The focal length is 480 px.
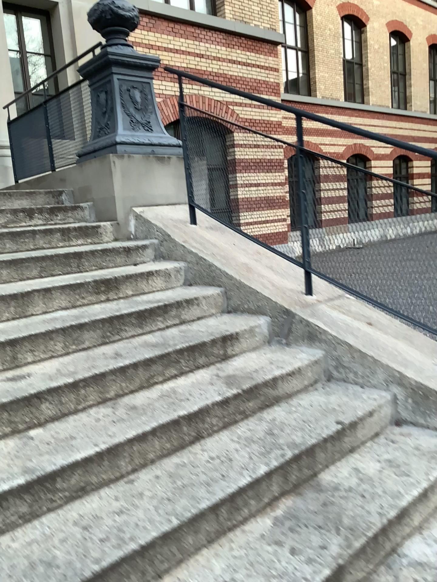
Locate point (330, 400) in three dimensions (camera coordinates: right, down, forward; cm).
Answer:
(49, 51, 212)

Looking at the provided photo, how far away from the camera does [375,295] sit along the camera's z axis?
2.48m

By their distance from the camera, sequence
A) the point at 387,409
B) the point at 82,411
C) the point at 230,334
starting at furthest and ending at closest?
the point at 230,334 > the point at 387,409 > the point at 82,411

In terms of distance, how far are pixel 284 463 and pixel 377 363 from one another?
2.43ft

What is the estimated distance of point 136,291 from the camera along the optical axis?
2.72 metres

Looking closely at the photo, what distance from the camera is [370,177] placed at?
2367 millimetres

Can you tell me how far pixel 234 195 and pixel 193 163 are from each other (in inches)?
17.8

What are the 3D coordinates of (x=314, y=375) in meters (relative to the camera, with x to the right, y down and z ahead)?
(0.45, 0.43, 2.27)

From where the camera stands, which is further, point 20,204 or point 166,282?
point 20,204

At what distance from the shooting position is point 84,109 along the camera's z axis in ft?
14.5

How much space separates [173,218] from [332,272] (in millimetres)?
1255

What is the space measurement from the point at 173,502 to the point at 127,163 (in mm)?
2528

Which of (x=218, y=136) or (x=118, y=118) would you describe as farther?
(x=118, y=118)

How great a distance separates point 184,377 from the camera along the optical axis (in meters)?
2.12

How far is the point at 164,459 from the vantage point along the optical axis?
1730mm

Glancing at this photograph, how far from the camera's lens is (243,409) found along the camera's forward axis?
6.58ft

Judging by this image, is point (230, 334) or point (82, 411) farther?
point (230, 334)

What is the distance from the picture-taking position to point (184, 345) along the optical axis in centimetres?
219

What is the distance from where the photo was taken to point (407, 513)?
1.65 m

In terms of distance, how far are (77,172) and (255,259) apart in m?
1.63

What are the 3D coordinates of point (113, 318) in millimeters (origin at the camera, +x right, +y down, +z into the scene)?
(-523, 170, 2434)

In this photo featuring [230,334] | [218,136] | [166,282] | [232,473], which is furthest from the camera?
[218,136]

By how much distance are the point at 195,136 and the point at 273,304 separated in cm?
133
